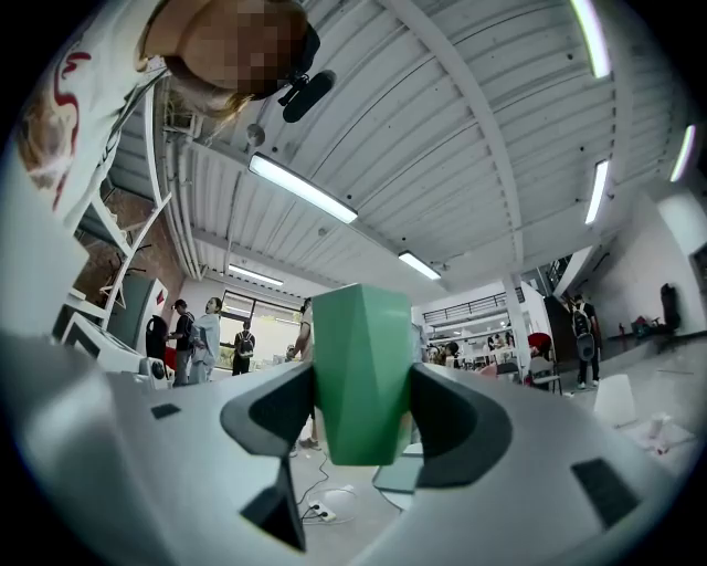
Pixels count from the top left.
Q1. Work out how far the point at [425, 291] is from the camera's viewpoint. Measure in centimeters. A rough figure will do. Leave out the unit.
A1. 456

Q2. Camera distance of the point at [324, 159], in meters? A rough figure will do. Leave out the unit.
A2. 1.56

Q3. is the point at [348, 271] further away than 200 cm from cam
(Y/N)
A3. Y

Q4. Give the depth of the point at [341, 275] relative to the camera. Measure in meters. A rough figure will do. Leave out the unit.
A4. 3.96

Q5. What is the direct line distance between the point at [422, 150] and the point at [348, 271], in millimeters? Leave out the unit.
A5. 2757

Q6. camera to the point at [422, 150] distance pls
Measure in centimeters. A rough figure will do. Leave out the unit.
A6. 141

